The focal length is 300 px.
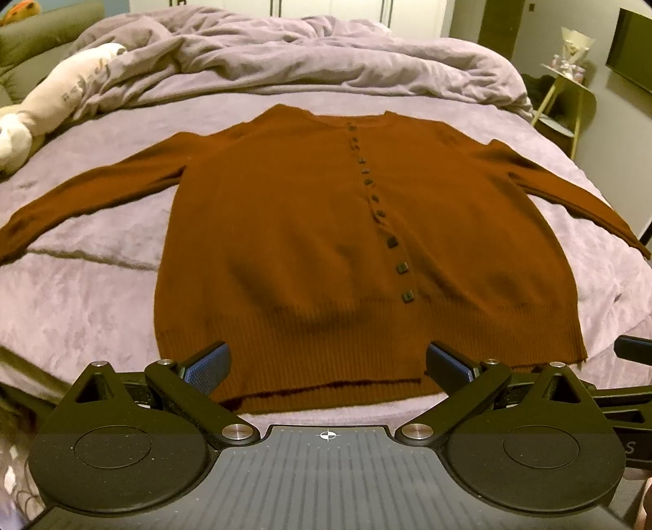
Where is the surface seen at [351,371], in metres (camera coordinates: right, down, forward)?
(0.018, 0.079, 0.226)

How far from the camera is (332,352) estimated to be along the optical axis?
0.232m

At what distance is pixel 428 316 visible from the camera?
25.2cm

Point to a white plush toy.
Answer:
(48, 106)

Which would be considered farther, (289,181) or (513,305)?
(289,181)

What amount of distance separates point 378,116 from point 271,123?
8.34 inches

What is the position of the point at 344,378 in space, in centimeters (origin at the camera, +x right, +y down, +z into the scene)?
(1.2, 8.4, 22.3)

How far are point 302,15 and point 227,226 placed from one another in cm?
226.1

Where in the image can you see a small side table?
(571, 102)

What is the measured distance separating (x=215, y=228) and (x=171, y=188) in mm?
130

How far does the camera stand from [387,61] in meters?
0.654

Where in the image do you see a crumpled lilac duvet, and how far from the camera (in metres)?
(285, 53), 0.630 metres

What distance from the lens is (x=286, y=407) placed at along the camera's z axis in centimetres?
21.3

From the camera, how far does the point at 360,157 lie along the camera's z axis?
0.412 meters

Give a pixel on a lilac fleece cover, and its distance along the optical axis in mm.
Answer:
(81,294), 248 mm

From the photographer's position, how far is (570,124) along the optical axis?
60.85 inches

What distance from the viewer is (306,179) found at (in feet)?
1.185

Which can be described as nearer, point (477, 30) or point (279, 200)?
point (279, 200)

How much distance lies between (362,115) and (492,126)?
337mm

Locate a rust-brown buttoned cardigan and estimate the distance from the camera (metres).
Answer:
[309, 228], 0.300 metres

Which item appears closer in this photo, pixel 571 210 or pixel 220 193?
pixel 220 193

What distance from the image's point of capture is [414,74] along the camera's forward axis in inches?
26.56
